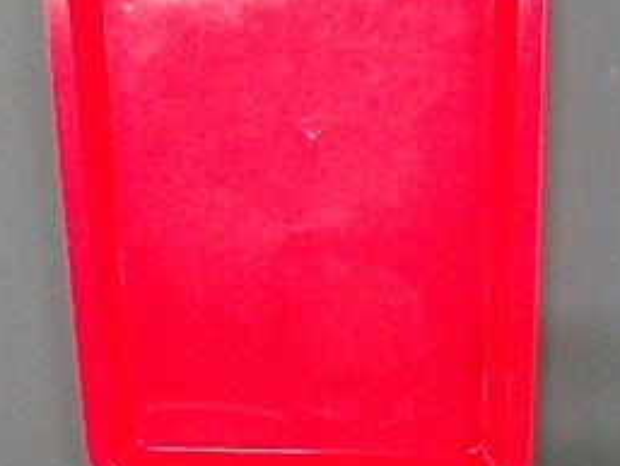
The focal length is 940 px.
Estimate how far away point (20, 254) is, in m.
0.57
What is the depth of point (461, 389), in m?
0.56
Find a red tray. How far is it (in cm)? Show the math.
Location: (297, 102)
Edges: (66, 208), (539, 208)
Size in the image = 539 − 66 = 473 px
Physical size ≈ 26.7 cm
Distance from the camera = focal length × physical size / size in the image = 940 × 26.7 / 473 = 53.1 cm
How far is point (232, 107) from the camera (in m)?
0.54
